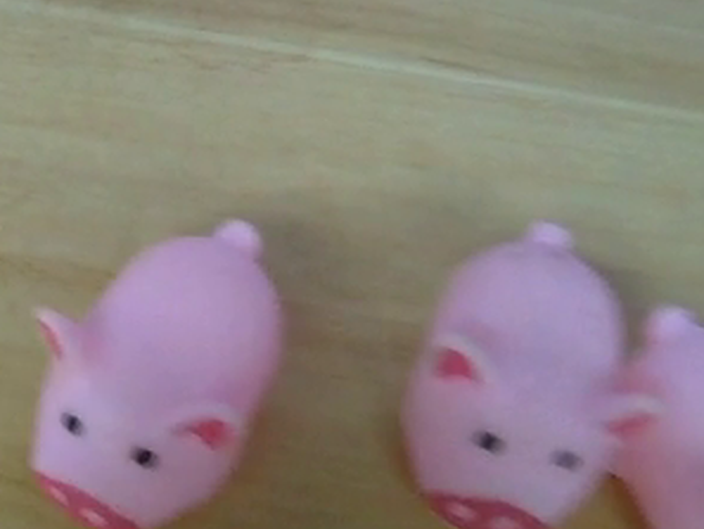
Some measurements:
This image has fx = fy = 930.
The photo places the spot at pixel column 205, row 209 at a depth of seven inches.
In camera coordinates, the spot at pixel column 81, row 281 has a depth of six inches.
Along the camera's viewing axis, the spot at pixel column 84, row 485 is five inches out.
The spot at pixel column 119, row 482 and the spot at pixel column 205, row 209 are three inches apart.
